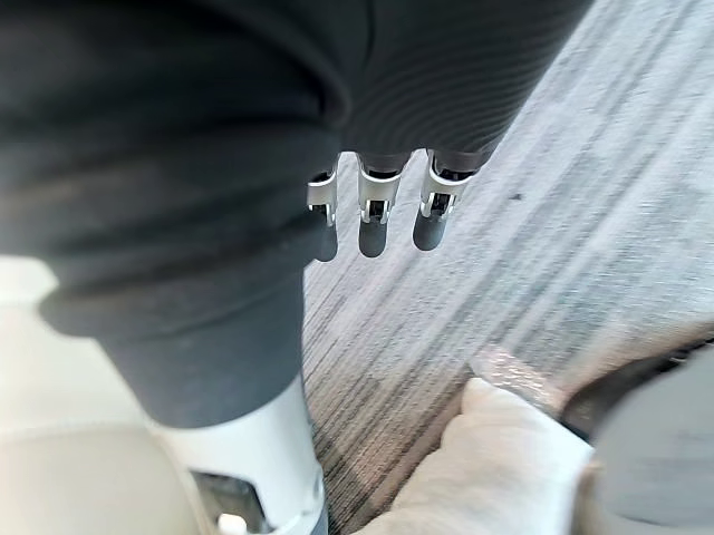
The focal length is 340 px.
**Question:** Which one is closer to the lens, the spot at column 320, row 234 or the spot at column 278, row 450, in this image?
**Answer:** the spot at column 320, row 234

**Question:** Is it the spot at column 118, row 362 or the spot at column 51, row 127 that's farther from the camera?
**Answer:** the spot at column 118, row 362

**Question:** Could you tell me how far apart the spot at column 182, row 409 and the spot at column 387, row 192 really are? Measure in cm.
**Answer:** 11.8 cm

**Question:** Which is closer: the spot at column 127, row 375, the spot at column 387, row 192?
**Answer:** the spot at column 127, row 375

**Question:** the camera and the spot at column 182, row 409 more than 4 cm apart? (Y/N)
**Answer:** Y

**Question:** Tell me the distance between the spot at column 320, row 234 and the spot at column 127, row 375. Measure in cm.
**Answer:** 4.9 cm

